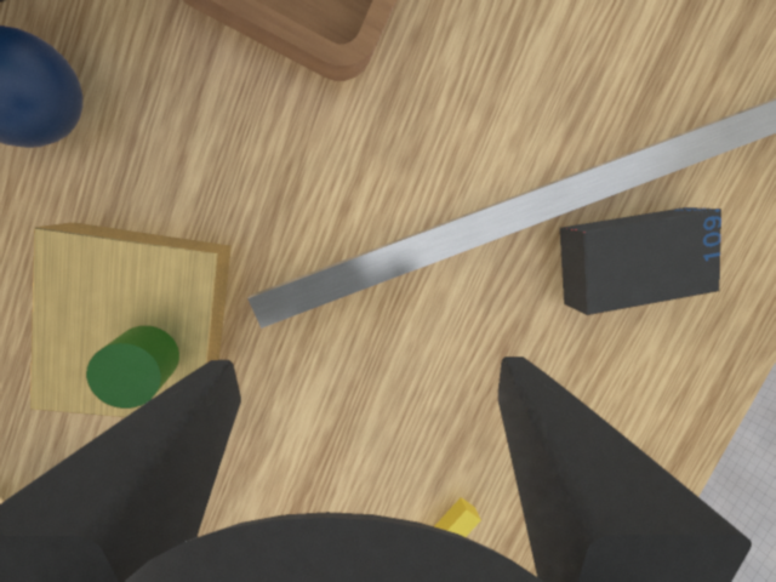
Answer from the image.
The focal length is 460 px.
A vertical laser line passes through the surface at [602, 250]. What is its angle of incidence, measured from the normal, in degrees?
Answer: 0
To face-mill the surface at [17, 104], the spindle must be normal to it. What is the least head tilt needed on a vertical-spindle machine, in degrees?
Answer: 36
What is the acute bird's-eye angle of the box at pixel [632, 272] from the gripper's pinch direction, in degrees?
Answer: 7
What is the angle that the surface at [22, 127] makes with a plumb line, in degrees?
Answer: 36
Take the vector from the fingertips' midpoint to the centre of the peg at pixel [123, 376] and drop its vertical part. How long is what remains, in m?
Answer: 0.08
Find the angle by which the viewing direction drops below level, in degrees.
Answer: 76
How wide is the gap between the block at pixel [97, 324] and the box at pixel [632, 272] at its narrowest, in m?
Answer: 0.15
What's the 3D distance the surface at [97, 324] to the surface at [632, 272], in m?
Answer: 0.22
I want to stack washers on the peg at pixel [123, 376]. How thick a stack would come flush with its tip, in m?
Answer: 0.02
